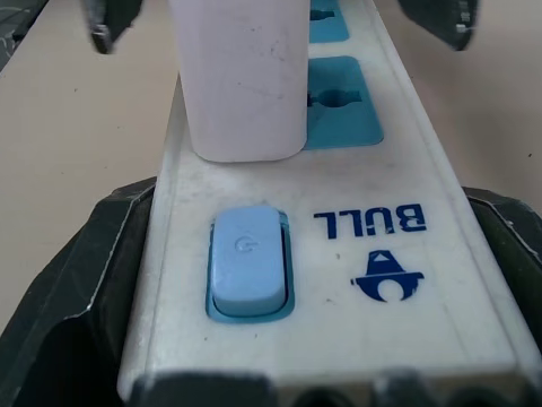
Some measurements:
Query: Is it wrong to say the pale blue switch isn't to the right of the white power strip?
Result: no
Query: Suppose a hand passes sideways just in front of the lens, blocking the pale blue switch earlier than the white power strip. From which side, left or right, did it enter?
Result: left
